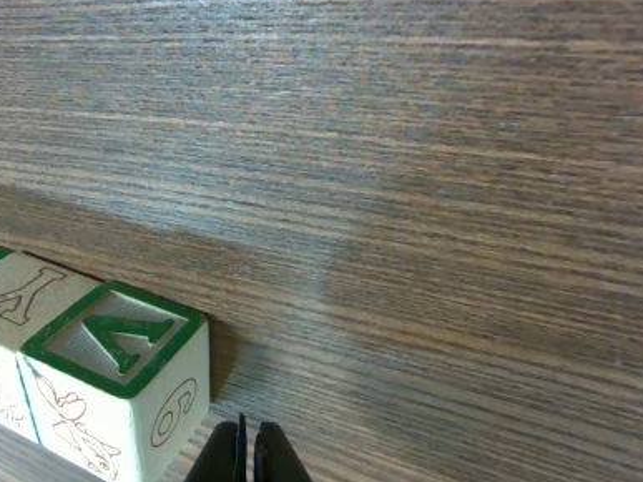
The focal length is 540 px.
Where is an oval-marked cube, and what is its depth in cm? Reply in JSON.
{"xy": [115, 361], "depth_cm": 10.6}
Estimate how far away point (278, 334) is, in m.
0.113
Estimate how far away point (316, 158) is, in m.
0.090
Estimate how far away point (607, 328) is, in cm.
8.0
